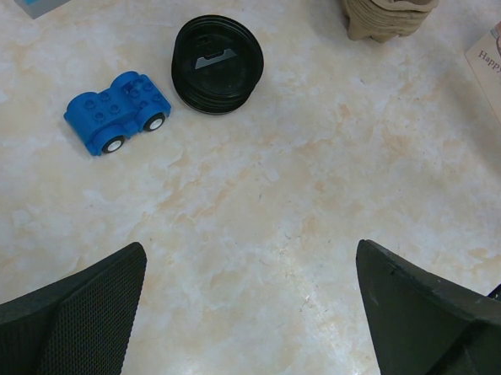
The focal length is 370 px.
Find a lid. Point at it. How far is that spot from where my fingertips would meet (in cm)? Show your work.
Where the fingertips would meet: at (250, 249), depth ≈ 14.9 cm
Lid: at (218, 59), depth ≈ 38.2 cm
Forward = object depth - fingertip depth = 38.2 - 14.9 = 23.3 cm
Right of the fingertips ≈ -3.3 cm
Down from the fingertips ≈ -17.0 cm
Distance = √(forward² + right² + down²) = √(23.3² + (-3.3)² + (-17.0)²) = 29.0 cm
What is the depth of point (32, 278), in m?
0.321
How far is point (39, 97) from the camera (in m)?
0.373
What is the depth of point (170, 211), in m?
0.369
